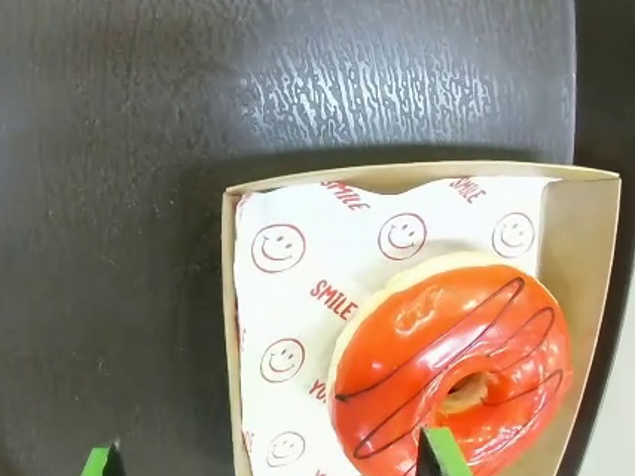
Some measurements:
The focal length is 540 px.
What depth does the camera see pixel 512,51 at in centimetres? No need to be exact.
Answer:
18cm.
Estimate depth: the glossy red donut at pixel 449,372. Measure in centimetres. No need to be exact.
Answer:
17cm.
Would pixel 263,176 be farther from the viewpoint than pixel 234,217? Yes or no?
Answer:
Yes.
Where along the depth axis is pixel 188,384, counting from the camera in centimetres? No need to be exact.
Answer:
20cm.
How far back from the lens is pixel 45,197 in centimetres? No need to be exact.
Answer:
17cm.
Give the 3D distance separating the glossy red donut at pixel 449,372 and pixel 263,176. Measure in centimetres. No need to be exact.
Answer:
9cm.
How far is pixel 628,39 from where the picture was taken in centimetres? No need to be exact.
Answer:
17cm.
